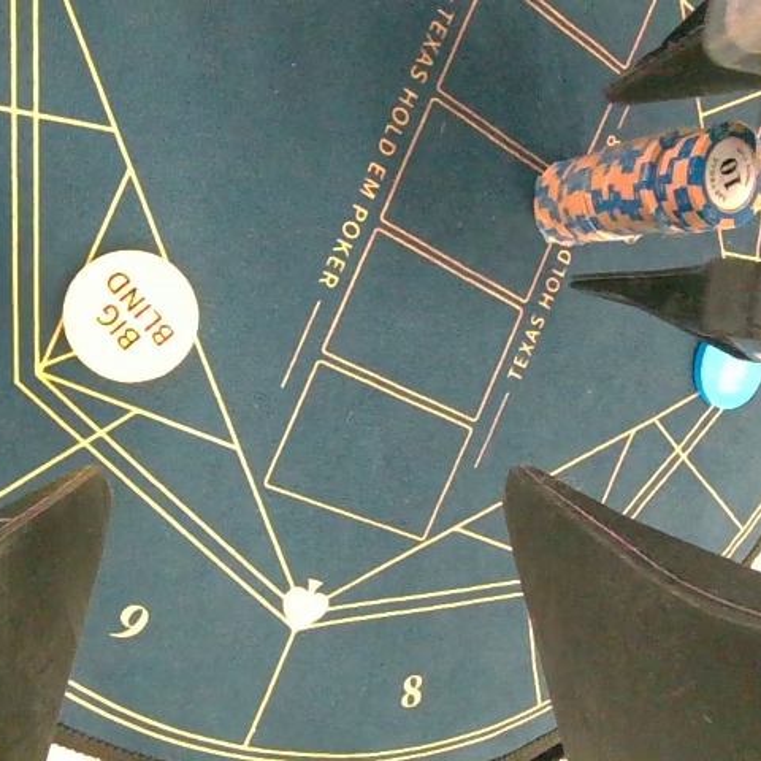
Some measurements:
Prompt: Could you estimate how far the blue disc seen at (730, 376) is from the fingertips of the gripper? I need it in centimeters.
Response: 33.2 cm, roughly.

